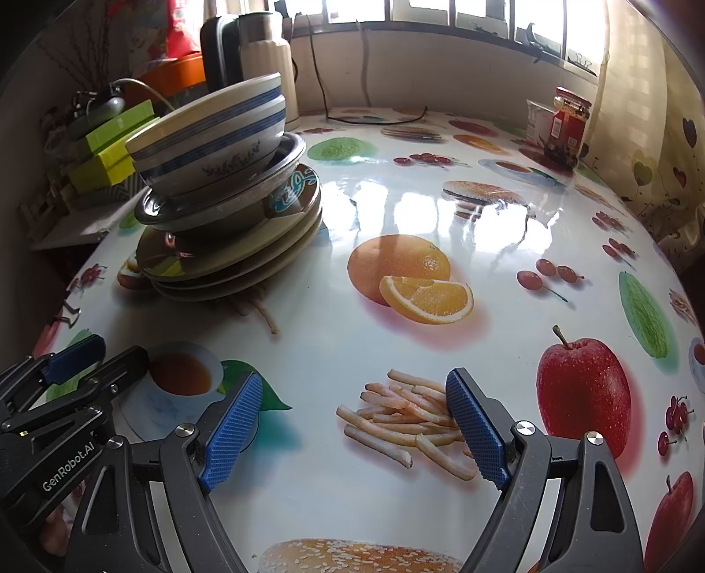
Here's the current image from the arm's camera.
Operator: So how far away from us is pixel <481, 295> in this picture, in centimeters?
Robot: Around 14.9 cm.
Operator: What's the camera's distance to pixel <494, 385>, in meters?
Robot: Roughly 0.115 m.
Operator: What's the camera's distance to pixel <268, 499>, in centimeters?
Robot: It's roughly 8.8 cm from the lens.
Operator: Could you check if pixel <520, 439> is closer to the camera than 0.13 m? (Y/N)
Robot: Y
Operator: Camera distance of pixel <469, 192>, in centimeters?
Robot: Roughly 22.7 cm.
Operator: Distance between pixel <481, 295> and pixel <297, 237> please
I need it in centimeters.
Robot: Best guess: 11.4 cm.
